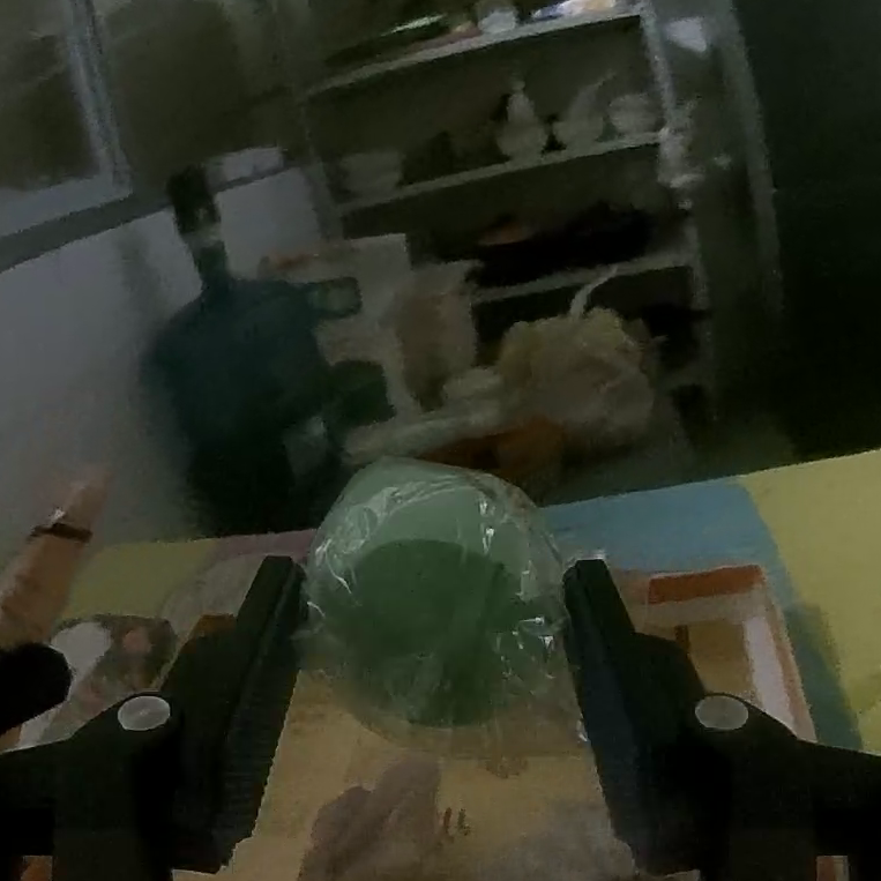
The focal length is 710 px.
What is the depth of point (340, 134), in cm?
209.6
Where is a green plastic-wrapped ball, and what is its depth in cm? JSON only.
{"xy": [433, 618], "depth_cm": 10.4}
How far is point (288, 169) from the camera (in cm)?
180.7
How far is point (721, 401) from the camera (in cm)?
202.2
